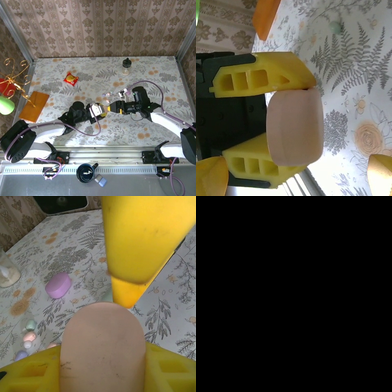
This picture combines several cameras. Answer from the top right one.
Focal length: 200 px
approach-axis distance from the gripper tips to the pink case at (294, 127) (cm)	1.5
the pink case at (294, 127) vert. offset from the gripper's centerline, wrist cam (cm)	1.0 up
